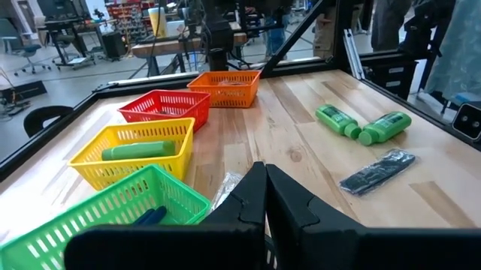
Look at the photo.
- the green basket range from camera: 331 millimeters
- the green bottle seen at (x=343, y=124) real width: 41 millimeters
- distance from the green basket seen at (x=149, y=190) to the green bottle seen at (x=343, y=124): 361 millimeters
